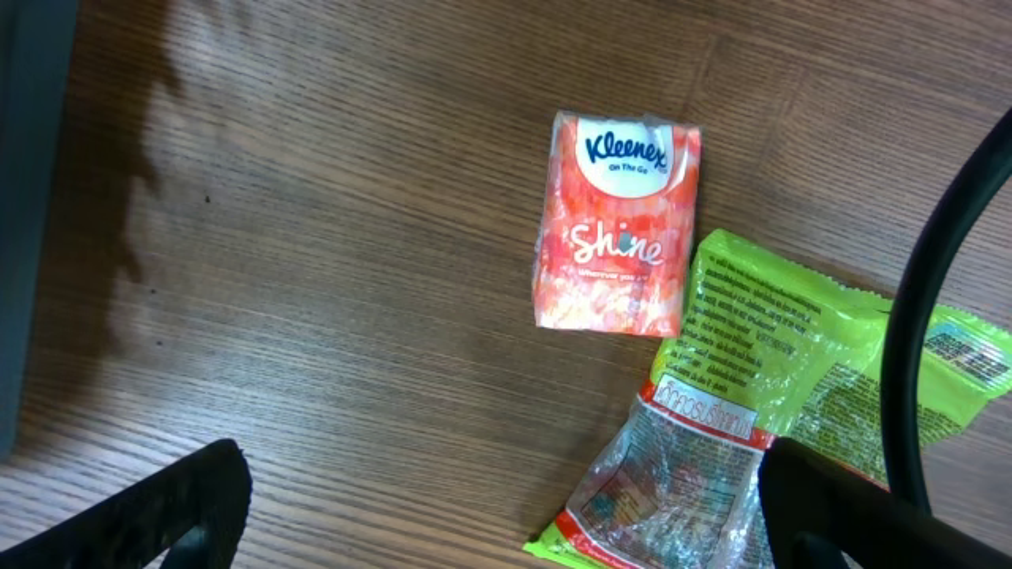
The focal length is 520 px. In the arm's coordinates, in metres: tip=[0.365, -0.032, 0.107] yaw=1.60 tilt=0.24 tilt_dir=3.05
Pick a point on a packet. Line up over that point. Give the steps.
Packet: at (623, 163)
Going straight down, the gripper lands at: (496, 304)
Error right in the picture ≈ 0.042 m
Error up in the picture ≈ 0.057 m
Picture right, in the arm's axes = (cos(yaw), sin(yaw)) = (cos(1.60), sin(1.60)) = (-0.029, 1.000)
Picture up, in the arm's axes = (-sin(yaw), cos(yaw)) = (-1.000, -0.029)
Move = error right · picture right + error up · picture up = 0.042 · (-0.029, 1.000) + 0.057 · (-1.000, -0.029) = (-0.058, 0.040) m
Target = tip + move = (0.365, -0.032) + (-0.058, 0.040) = (0.307, 0.008) m
Distance to move = √((-0.058)² + 0.040²) = 0.070 m
Lined up to begin with (within 0.02 m)? 0.070 ≥ 0.02, so no
